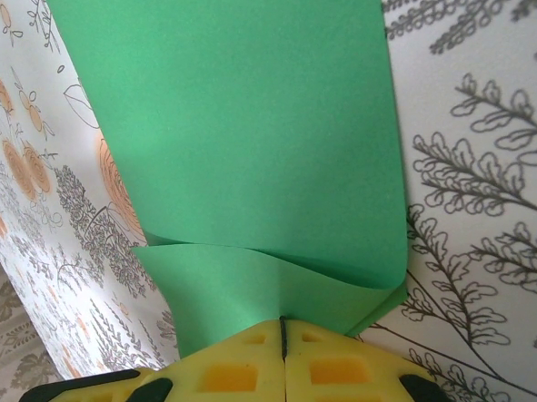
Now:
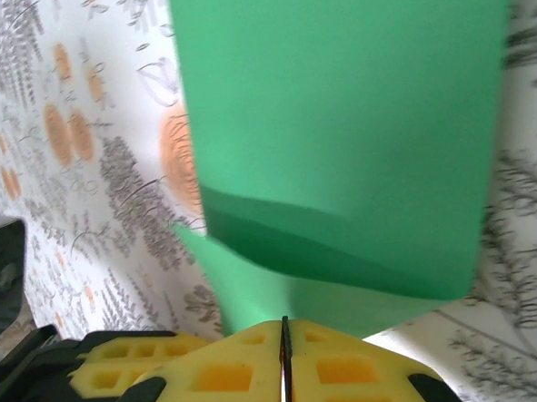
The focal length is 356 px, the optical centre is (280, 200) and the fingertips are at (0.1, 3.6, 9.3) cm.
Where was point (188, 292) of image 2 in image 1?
[159, 319]
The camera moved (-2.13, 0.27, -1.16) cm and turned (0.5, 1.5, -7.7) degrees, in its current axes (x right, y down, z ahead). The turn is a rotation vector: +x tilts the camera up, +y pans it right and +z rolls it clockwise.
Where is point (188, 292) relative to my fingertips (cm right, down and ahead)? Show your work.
Same point in image 1: (159, 319)
Lens distortion: small
Without the rotation = (159, 319) rotated by (-0.5, -1.5, 7.7) degrees = (133, 305)
Parallax in x = 133 − 188 = -55 px
Pixels from centre = 133 − 280 = -147 px
Depth = (focal length × move right − pixels from centre × move ahead) ÷ parallax = (356 × (-2.13) − (-147) × (-1.16)) ÷ (-55) = (-758.28 − 170.52) ÷ (-55) = -928.8 ÷ (-55) = 16.9 cm
Right of the camera = (x − centre x) × depth ÷ focal length = (188 − 280) × 16.9 ÷ 356 = -4.4 cm
Down from the camera = (y − centre y) × depth ÷ focal length = (292 − 200) × 16.9 ÷ 356 = 4.4 cm
From the fingertips = (right, down, depth) − fingertips = (-4.4, 4.4, 16.9) − (0.1, 3.6, 9.3) = (-4.5, 0.8, 7.6) cm
Between the fingers? no
